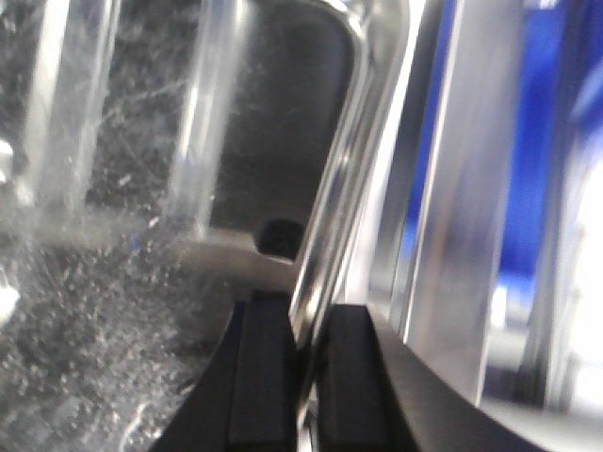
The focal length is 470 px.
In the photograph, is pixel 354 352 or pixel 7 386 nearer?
pixel 354 352

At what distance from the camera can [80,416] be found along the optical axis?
18.5 centimetres

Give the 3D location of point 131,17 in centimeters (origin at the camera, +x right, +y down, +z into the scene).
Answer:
(-6.8, -7.8, 18.9)

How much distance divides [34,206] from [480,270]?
19.9 cm

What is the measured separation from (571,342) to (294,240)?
0.19 metres

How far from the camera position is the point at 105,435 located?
185 mm

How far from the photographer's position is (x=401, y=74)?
0.19m

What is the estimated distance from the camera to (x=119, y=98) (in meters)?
0.19

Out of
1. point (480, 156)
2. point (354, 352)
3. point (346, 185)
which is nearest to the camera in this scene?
point (354, 352)

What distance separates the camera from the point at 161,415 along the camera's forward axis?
18.6 centimetres

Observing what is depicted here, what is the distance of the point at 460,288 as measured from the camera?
0.22m

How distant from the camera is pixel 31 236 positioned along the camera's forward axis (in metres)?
0.19

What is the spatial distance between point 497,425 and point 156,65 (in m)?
0.17

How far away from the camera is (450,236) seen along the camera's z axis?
21.1 centimetres

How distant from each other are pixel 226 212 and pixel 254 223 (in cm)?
1.2

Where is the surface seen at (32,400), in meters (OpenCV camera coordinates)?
(-0.106, 0.076, 0.186)

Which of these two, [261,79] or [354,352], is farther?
[261,79]

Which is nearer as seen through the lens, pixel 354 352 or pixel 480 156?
pixel 354 352

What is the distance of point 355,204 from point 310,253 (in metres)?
0.02

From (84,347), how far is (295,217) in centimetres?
9.8

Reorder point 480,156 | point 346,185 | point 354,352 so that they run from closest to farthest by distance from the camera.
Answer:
point 354,352, point 346,185, point 480,156

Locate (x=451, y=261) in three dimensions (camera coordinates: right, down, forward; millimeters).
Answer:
(70, 24, 215)

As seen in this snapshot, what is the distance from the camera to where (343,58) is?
18.5 cm
